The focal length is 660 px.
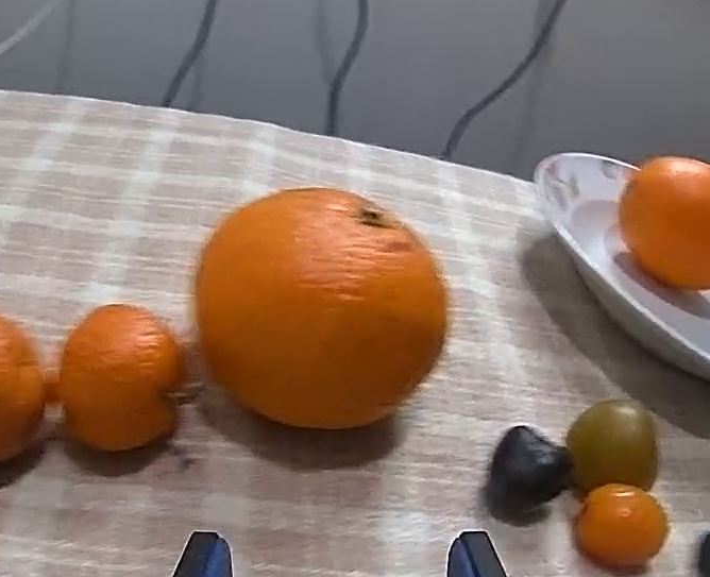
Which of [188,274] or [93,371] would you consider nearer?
[93,371]

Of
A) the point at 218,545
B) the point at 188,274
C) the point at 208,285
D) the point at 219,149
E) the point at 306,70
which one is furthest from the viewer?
the point at 306,70

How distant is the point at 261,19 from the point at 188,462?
1.329 feet

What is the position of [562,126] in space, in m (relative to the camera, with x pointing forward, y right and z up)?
(0.555, 0.185, 0.149)

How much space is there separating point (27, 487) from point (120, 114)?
0.215m

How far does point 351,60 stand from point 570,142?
0.212 m

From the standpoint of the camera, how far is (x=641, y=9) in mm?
484

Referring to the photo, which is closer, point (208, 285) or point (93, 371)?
point (93, 371)

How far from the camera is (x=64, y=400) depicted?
0.147m

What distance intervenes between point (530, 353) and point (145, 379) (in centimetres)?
15.2

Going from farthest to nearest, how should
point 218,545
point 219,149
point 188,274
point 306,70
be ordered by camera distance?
1. point 306,70
2. point 219,149
3. point 188,274
4. point 218,545

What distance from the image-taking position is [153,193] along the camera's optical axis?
0.844 feet

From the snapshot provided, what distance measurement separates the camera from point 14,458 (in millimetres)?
149

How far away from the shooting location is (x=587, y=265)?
0.800 ft

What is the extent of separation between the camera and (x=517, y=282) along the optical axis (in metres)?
0.283

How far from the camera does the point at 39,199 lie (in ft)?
0.779

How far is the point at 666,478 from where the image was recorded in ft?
0.695

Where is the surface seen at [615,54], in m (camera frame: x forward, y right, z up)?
(0.512, 0.224, 0.209)

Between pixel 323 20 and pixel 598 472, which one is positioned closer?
pixel 598 472

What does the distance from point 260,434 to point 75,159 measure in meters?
0.162

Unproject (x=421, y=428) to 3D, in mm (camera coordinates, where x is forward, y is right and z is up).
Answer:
(199, 21, -43)

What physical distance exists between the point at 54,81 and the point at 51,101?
213 mm

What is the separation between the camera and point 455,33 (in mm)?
497
